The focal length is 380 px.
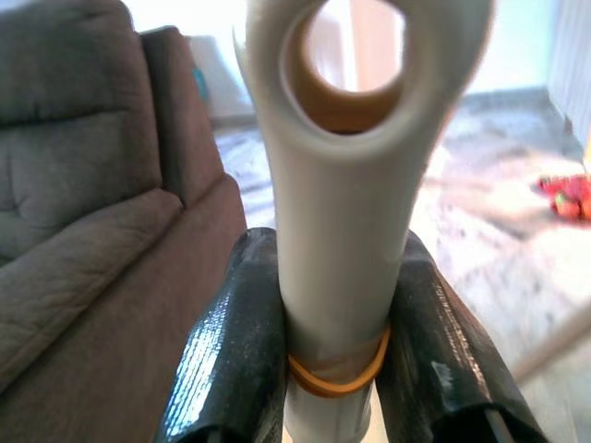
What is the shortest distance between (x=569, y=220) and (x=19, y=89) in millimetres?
1616

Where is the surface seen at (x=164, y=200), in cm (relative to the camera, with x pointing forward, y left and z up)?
(81.8, 29.1, 4.0)

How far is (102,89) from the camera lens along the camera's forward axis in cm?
76.5

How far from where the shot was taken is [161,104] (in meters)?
0.825

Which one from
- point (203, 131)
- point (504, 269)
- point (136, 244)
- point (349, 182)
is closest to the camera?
point (349, 182)

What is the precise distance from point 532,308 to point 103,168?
3.636ft

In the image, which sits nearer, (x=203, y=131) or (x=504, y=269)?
(x=203, y=131)

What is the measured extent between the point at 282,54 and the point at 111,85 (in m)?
0.840

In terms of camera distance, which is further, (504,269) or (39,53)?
(504,269)

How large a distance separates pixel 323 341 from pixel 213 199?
89.9 cm

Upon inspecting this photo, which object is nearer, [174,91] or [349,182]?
[349,182]

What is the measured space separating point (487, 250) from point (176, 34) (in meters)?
1.109

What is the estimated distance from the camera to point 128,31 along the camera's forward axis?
30.80 inches

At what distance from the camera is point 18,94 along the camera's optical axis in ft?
2.612

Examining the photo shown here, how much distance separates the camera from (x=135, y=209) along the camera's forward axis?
2.549 ft

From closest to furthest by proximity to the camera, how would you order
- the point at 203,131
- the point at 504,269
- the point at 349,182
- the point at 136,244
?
the point at 349,182 → the point at 136,244 → the point at 203,131 → the point at 504,269

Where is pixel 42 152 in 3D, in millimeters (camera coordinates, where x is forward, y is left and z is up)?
(807, 549, 143)

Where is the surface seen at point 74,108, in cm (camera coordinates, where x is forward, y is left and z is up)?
(77.7, 46.4, 22.9)

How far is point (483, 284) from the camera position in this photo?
3.662 feet

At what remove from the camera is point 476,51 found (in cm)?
6.6

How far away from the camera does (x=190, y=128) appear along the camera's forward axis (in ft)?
2.857

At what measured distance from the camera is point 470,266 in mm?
1191

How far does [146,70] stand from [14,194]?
418 mm
